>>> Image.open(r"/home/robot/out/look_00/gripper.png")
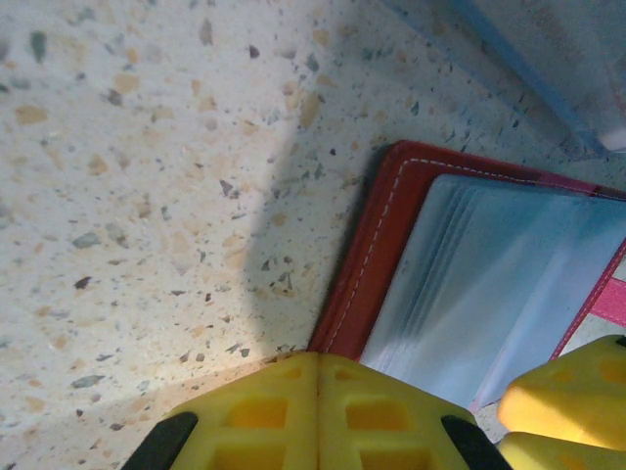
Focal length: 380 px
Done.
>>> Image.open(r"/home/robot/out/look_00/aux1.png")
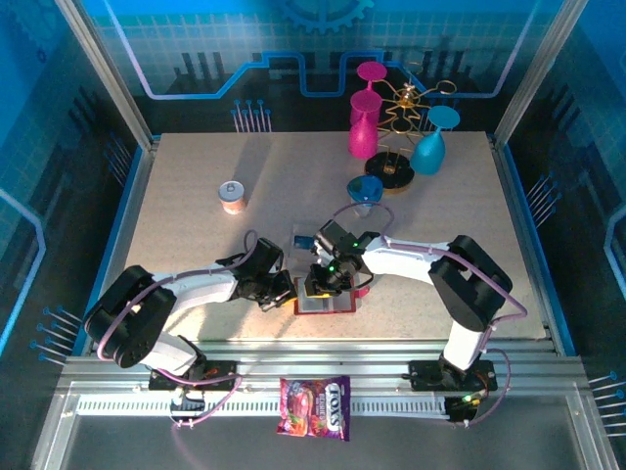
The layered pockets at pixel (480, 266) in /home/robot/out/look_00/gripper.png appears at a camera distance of four inches.
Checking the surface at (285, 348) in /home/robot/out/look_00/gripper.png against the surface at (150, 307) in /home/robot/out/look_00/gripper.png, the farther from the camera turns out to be the surface at (285, 348) in /home/robot/out/look_00/gripper.png.
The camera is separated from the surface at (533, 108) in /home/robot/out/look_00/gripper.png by four inches.
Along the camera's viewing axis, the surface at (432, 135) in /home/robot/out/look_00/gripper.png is three inches out.
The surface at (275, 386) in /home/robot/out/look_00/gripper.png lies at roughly three inches from the camera.
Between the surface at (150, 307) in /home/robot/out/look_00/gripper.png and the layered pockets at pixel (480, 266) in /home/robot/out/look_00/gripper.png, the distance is three inches.
